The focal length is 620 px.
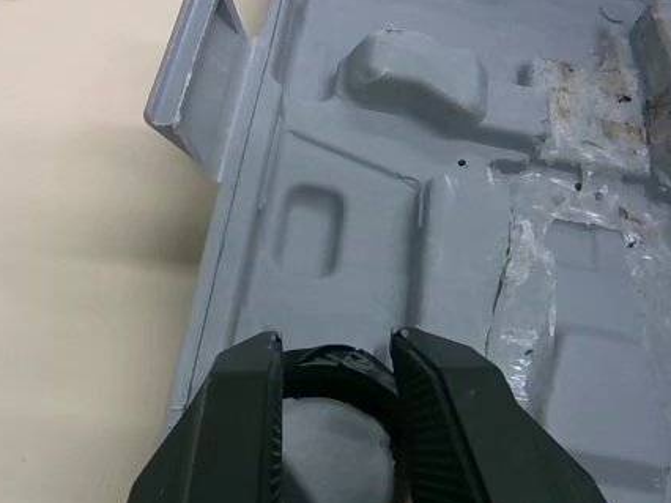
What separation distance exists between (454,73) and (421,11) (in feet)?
0.122

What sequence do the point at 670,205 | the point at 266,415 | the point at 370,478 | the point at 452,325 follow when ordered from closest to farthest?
the point at 266,415 → the point at 370,478 → the point at 452,325 → the point at 670,205

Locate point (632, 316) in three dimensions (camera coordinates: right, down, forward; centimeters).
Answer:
(6.7, 1.5, 14.3)

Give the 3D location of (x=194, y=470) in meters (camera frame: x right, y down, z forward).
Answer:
(-0.015, 0.023, 0.063)

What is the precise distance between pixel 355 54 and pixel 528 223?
2.30 inches

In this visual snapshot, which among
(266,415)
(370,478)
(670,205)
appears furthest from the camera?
(670,205)

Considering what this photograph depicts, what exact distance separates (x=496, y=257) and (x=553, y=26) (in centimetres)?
8.4

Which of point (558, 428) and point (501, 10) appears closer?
point (558, 428)

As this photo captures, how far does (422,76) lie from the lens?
0.490 feet

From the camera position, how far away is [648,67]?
172 millimetres

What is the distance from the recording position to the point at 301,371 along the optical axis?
10.7 centimetres

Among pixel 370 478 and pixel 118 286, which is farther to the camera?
pixel 118 286

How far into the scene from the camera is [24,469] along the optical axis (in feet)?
0.402

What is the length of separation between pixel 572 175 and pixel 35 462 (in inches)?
5.52

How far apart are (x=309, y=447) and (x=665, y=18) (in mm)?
148

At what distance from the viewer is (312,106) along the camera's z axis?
15.2 cm

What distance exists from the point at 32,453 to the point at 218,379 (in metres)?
0.075

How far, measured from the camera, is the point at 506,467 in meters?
0.064

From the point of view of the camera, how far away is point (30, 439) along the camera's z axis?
0.412 ft

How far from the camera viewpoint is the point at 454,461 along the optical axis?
2.65 inches

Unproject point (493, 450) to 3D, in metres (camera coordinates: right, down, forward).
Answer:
(0.017, 0.021, 0.066)

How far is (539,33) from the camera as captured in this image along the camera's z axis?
0.182 metres

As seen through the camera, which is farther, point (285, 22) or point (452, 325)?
point (285, 22)
